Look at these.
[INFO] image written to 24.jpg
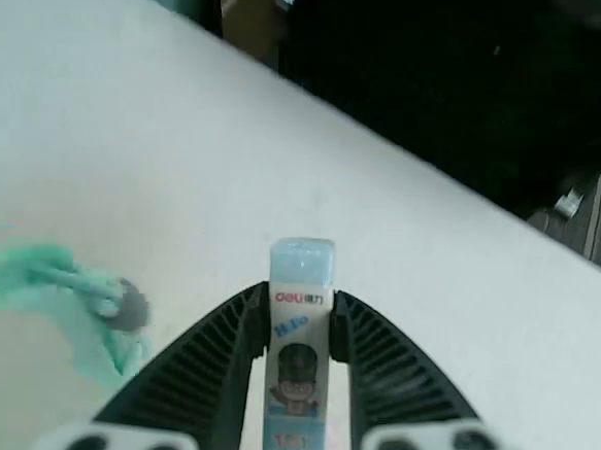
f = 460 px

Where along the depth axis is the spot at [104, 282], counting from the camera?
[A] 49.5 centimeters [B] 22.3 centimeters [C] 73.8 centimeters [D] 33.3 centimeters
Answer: [D]
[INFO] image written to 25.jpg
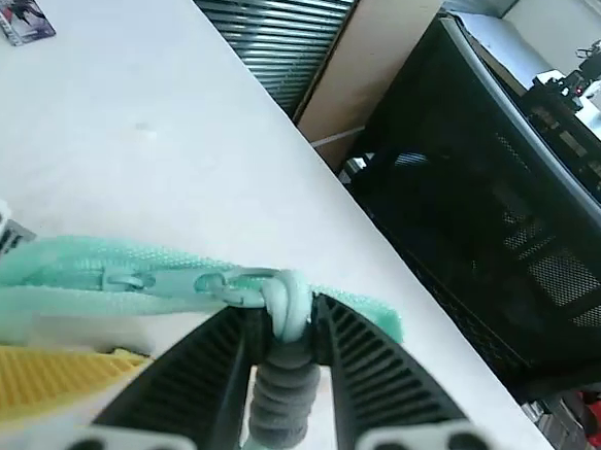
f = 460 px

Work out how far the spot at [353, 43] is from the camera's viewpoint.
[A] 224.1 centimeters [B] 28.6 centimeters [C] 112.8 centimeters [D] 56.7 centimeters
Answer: [C]
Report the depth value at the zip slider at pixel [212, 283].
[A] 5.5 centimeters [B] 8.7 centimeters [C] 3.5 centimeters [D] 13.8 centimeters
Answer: [D]
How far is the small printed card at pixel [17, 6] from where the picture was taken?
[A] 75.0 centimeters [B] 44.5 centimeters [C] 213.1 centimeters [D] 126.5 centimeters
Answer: [B]
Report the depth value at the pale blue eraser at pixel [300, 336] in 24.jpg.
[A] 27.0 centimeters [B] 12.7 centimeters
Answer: [B]
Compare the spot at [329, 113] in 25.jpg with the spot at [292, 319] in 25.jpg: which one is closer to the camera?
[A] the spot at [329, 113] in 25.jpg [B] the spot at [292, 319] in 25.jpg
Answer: [B]
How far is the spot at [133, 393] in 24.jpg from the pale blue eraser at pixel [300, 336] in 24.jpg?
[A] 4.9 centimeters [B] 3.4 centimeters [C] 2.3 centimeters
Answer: [A]
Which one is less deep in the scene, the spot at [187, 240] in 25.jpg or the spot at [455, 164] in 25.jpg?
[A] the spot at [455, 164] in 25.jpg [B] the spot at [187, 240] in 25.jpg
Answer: [B]
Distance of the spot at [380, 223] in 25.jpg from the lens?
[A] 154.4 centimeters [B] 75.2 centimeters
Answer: [B]
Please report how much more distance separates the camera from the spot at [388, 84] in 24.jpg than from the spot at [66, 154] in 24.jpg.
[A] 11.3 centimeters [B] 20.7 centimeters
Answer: [B]
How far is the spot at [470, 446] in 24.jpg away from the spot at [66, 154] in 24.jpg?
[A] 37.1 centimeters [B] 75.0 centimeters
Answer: [A]
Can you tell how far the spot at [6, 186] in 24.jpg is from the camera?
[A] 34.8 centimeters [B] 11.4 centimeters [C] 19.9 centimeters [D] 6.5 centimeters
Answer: [A]
